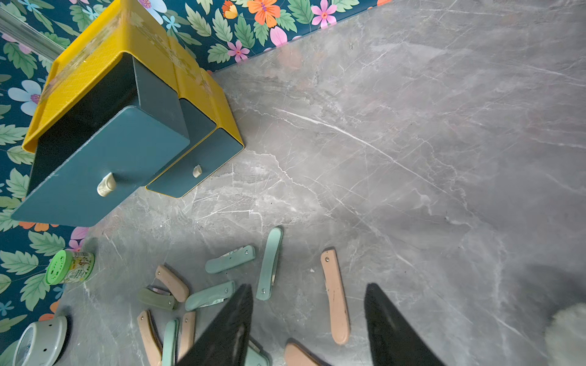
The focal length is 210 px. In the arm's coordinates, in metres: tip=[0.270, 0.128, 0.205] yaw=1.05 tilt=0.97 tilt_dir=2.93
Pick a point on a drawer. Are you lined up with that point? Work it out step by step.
Drawer: at (95, 72)
Where the gripper would land if lowered straight down: (367, 287)
Offset right in the image ≈ -0.249 m
Offset up in the image ≈ 0.210 m
Image right, in the arm's axes = (cos(yaw), sin(yaw)) = (cos(1.05), sin(1.05)) = (0.498, 0.867)
Image up, in the arm's axes = (-sin(yaw), cos(yaw)) = (-0.867, 0.498)
Move = offset right · image right + offset up · image up = -0.249 · (0.498, 0.867) + 0.210 · (-0.867, 0.498) = (-0.306, -0.111) m
New position = tip + move = (0.270, 0.128) + (-0.306, -0.111) = (-0.036, 0.017) m
Length of the move = √((-0.306)² + (-0.111)²) = 0.326 m
Lined up (within 0.02 m)? 0.326 ≥ 0.02, so no
